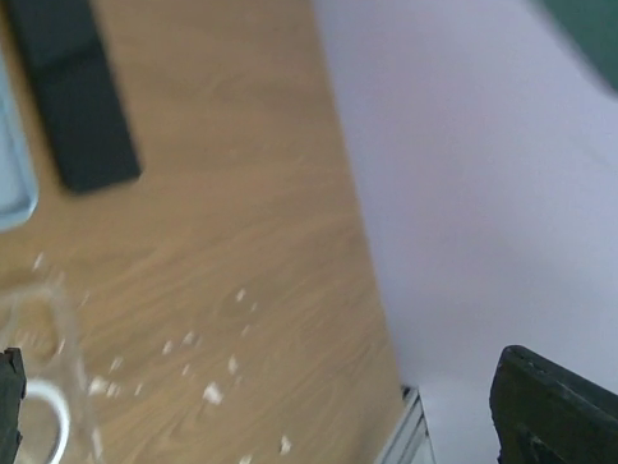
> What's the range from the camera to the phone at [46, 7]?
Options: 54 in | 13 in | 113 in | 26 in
13 in
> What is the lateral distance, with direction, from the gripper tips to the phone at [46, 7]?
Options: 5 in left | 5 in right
5 in left
